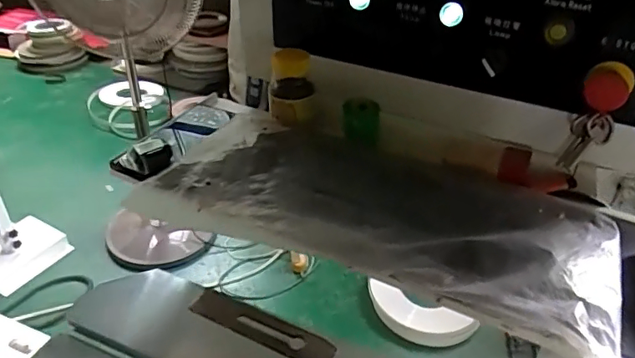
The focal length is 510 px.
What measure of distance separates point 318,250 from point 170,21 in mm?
1453

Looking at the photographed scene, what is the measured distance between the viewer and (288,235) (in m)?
0.485

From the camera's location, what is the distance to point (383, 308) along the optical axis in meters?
1.823

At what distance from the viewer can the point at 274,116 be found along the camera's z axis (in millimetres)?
656

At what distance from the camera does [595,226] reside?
1.592 ft

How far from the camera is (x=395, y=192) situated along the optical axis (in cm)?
54.9

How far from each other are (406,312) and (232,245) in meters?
0.752

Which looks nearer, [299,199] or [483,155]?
[299,199]

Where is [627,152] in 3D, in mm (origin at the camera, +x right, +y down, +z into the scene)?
(348, -30, 574)

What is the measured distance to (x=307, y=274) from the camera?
199.4 centimetres

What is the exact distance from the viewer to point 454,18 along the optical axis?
55.8cm

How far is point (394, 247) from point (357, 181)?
118mm

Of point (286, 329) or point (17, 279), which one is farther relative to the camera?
point (17, 279)

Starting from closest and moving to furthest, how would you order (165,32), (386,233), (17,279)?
(386,233) → (165,32) → (17,279)

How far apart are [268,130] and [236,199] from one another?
12.7cm

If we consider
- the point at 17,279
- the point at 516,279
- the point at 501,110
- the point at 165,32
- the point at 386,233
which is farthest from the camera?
the point at 17,279

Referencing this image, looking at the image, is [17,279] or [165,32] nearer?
[165,32]

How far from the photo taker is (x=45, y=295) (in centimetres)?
197.1

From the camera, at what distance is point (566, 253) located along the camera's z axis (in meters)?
0.443

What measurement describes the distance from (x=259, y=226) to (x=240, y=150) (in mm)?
119

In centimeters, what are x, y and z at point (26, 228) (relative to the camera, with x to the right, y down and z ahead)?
(-113.0, 19.3, 198.4)

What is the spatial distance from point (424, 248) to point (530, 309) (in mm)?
98

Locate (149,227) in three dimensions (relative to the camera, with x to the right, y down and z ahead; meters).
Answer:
(-0.686, 0.197, 2.092)
